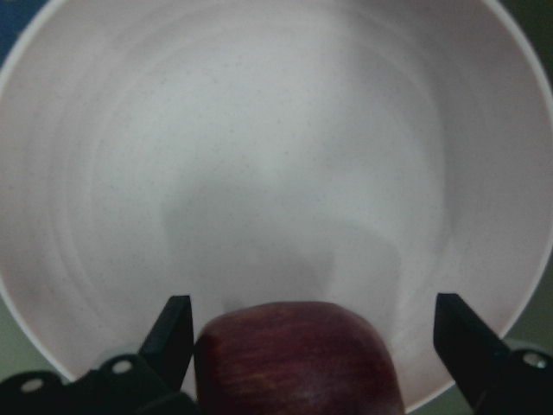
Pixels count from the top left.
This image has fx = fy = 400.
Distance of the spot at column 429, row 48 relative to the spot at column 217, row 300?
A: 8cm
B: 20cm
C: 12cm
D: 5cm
C
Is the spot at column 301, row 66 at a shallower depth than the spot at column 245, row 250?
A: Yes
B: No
A
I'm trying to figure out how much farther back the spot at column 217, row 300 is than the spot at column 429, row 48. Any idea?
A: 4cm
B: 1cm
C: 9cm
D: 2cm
A
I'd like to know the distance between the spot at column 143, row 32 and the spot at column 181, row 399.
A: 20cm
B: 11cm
B
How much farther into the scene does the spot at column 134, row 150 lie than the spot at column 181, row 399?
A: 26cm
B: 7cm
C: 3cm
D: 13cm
B
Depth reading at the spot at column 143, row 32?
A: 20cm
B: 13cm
B
